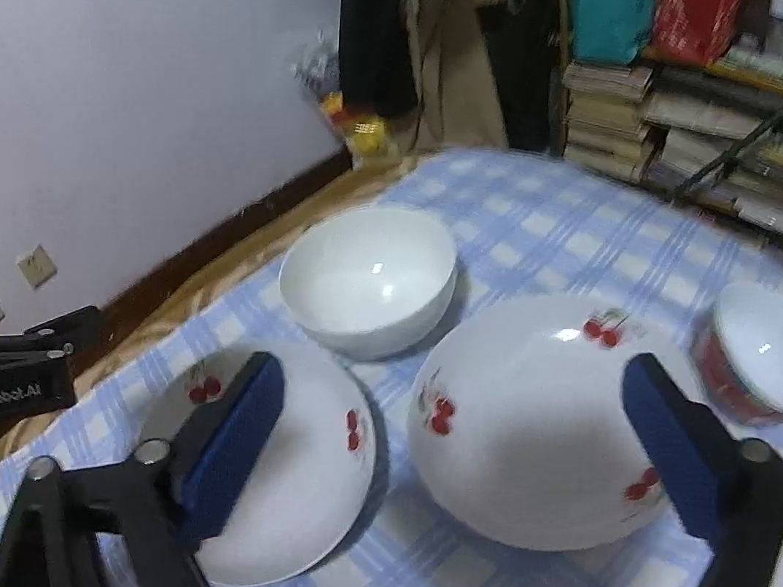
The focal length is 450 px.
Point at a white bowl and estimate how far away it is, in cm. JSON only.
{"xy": [369, 290], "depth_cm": 37.6}
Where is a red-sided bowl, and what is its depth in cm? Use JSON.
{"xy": [759, 359], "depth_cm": 29.0}
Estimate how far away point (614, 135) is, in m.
1.011
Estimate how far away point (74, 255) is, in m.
0.823
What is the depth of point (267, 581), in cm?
18.9
